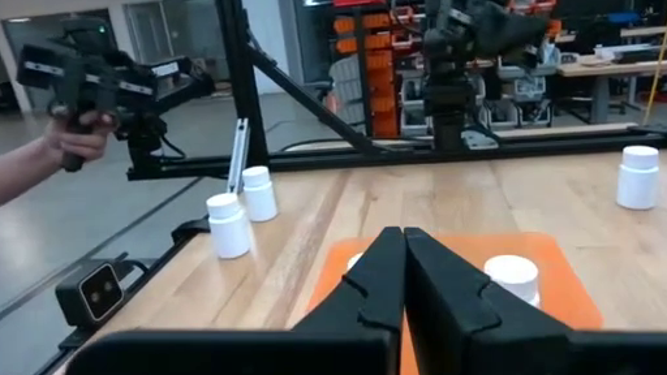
closer to camera: the tray near (551, 276) or pixel (525, 215)?
1. the tray near (551, 276)
2. pixel (525, 215)
Answer: 1
Guess how far pixel (546, 254) is from the lens.
1. 37.0 centimetres
2. 54.5 centimetres
Answer: 1
Give me the depth of pixel (482, 224).
1. 31.9 centimetres
2. 51.0 centimetres
3. 19.9 centimetres
4. 12.4 centimetres
Answer: 2
Which of these two is further from the camera: pixel (154, 158), pixel (358, 56)?
1. pixel (154, 158)
2. pixel (358, 56)
Answer: 2
Calculate the distance from the tray near (551, 276) to pixel (154, 158).
1. 226.2 centimetres
2. 130.7 centimetres
3. 75.5 centimetres
Answer: 3
I'm trying to tell which is farther from the camera, pixel (34, 216) or pixel (547, 5).
1. pixel (34, 216)
2. pixel (547, 5)
Answer: 1
Distance from pixel (482, 224) to pixel (547, 5)?
1. 76.9 centimetres
2. 126.7 centimetres
3. 208.8 centimetres
4. 46.7 centimetres
Answer: 3
